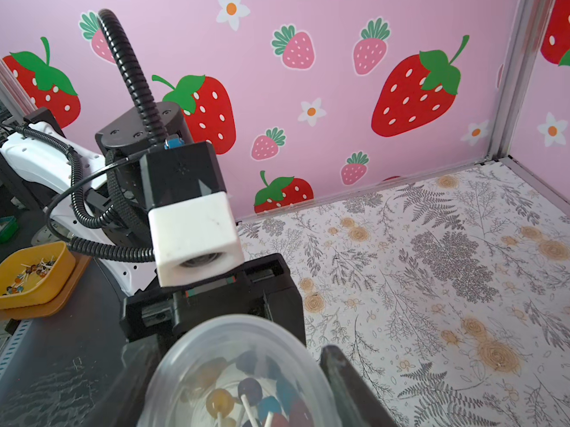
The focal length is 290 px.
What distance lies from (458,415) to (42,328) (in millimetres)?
845

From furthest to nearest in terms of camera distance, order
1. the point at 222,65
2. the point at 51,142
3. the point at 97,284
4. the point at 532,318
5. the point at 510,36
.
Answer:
the point at 97,284
the point at 510,36
the point at 222,65
the point at 532,318
the point at 51,142

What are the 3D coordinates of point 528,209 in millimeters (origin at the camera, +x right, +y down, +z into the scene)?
(457, -10, 645)

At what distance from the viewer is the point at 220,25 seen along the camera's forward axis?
535 mm

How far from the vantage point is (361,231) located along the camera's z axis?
68.0cm

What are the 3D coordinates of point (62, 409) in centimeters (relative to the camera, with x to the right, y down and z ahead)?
(-42.0, 34.7, 50.1)

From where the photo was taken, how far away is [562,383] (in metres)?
0.448

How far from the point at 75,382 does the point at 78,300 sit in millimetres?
210

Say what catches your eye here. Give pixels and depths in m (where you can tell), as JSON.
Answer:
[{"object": "candies", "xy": [270, 405]}, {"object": "lid", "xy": [240, 351]}, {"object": "yellow bin", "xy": [29, 274], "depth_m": 0.763}]

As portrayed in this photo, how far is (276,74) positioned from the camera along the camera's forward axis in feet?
2.002

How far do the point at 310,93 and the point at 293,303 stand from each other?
0.568 meters

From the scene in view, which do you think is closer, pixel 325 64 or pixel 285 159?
pixel 325 64

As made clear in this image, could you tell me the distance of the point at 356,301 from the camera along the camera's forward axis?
1.871 feet

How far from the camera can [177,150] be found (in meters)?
0.133

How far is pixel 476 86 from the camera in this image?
0.698 metres

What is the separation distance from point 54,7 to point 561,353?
3.159 ft

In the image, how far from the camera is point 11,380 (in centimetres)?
55.6

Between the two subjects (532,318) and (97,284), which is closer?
(532,318)
